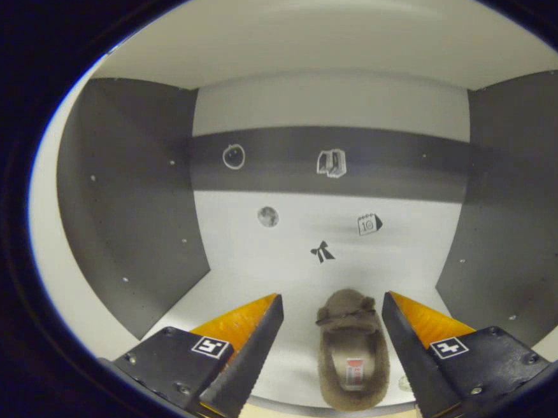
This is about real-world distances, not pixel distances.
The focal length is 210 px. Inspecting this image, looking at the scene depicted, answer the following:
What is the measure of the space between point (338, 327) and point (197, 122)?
1.459ft

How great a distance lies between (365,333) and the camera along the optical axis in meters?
0.18

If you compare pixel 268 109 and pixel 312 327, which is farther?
pixel 268 109

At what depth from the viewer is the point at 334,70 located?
246 mm

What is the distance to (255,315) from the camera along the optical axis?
0.372ft

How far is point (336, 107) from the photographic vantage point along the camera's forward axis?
273mm

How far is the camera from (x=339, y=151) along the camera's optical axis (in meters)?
0.29

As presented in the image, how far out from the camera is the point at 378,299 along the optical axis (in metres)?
0.32

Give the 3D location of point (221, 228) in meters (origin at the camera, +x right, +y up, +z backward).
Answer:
(-0.117, -0.041, -0.398)

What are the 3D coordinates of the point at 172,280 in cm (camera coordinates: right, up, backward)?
(-20.7, -14.0, -31.8)

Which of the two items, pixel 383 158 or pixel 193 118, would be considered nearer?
pixel 383 158

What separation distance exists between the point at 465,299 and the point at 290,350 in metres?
0.29

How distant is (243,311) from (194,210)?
1.076 feet

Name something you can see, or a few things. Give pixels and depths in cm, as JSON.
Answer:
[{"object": "brown fuzzy shoe", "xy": [351, 359], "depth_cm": 14.6}]

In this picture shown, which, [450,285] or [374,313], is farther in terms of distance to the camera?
[450,285]

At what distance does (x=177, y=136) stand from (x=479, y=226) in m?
0.53

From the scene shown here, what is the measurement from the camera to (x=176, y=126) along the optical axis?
30.7 cm

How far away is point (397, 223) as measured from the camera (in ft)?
0.96
